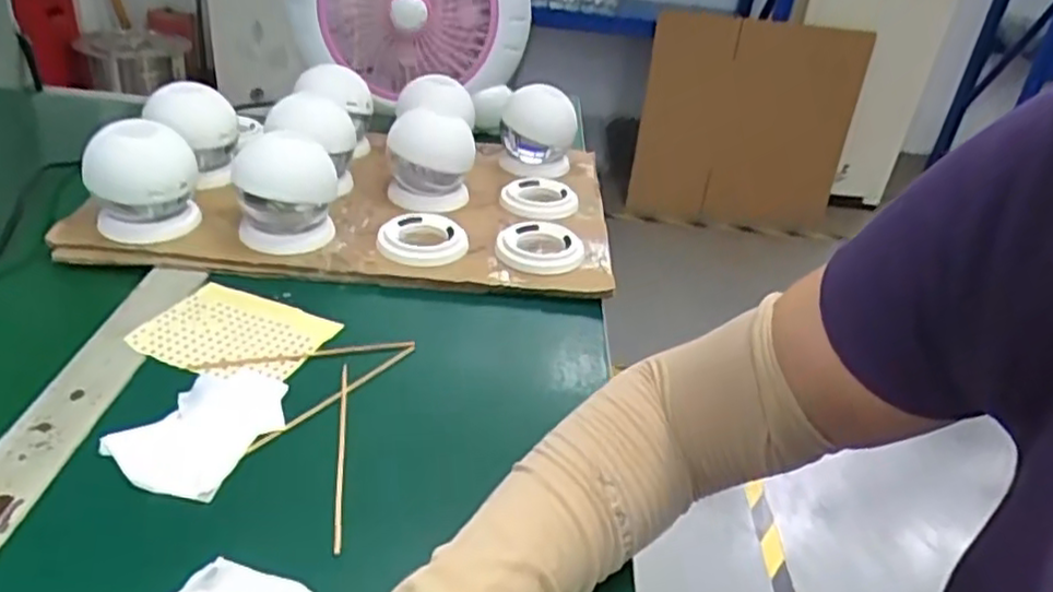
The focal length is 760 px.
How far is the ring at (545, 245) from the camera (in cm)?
62.7
